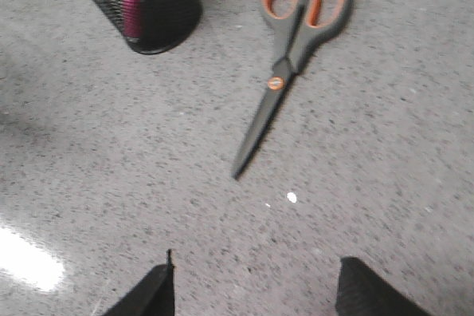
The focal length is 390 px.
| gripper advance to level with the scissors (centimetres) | 23.2 |
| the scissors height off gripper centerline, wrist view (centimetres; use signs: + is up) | 7.2 |
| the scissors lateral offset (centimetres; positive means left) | -3.6 |
